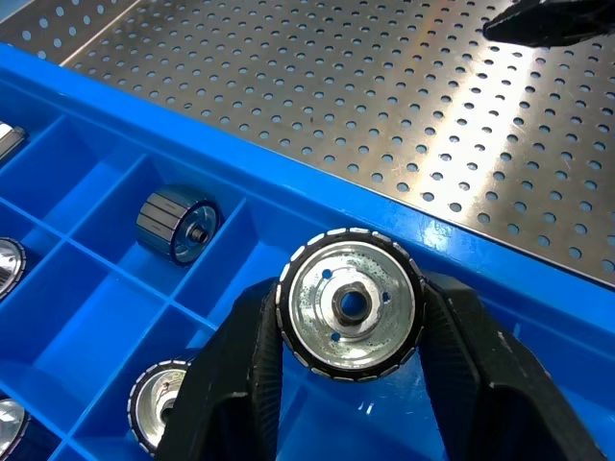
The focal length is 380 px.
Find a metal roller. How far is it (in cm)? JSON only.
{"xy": [178, 221], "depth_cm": 16.4}
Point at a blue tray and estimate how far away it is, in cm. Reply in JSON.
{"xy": [103, 309], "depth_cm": 18.7}
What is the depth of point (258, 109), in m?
0.281
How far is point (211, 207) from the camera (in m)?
0.180
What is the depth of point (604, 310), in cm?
11.2
